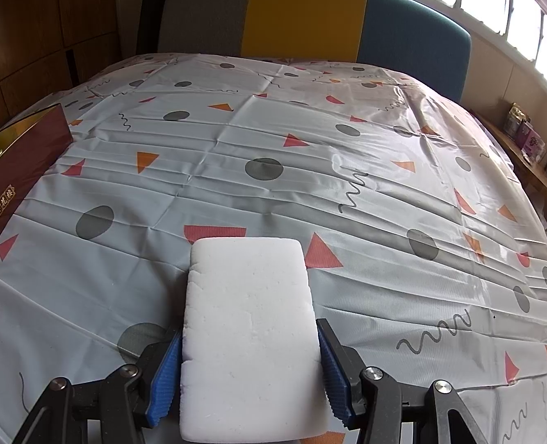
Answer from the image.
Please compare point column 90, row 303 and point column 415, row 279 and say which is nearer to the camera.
Point column 90, row 303.
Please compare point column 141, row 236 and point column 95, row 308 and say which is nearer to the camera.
Point column 95, row 308.
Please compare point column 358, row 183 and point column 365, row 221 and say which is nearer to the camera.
Point column 365, row 221.
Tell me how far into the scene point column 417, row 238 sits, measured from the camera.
0.172 m, roughly.
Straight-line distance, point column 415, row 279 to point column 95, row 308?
Estimated: 0.196 m.
